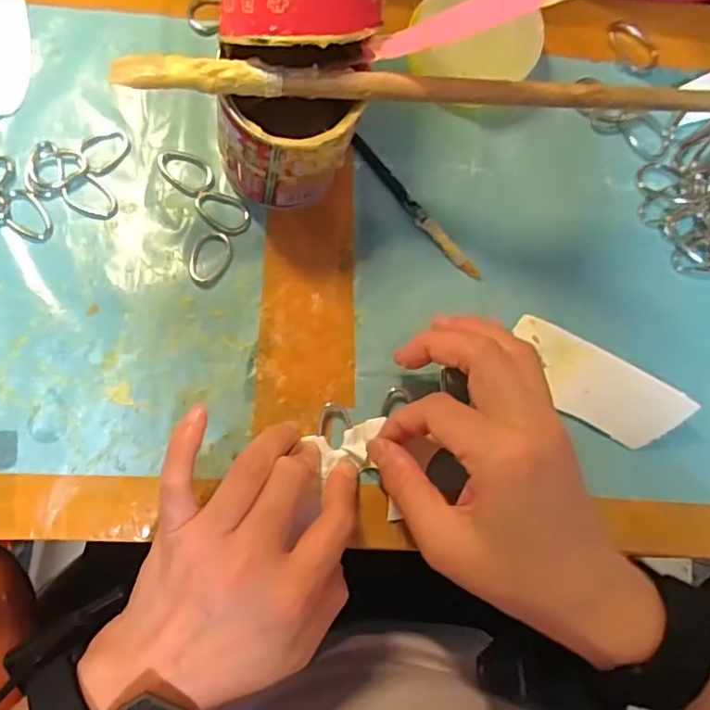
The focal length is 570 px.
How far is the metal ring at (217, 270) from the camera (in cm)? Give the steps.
Opposite edges: (210, 232), (210, 287)
Actual size ≈ 2.8 cm
Apparent size = 287 − 232 = 55 px
Distance from the camera = focal length × actual size ÷ apparent size = 570 × 2.8 ÷ 55 = 29.0 cm
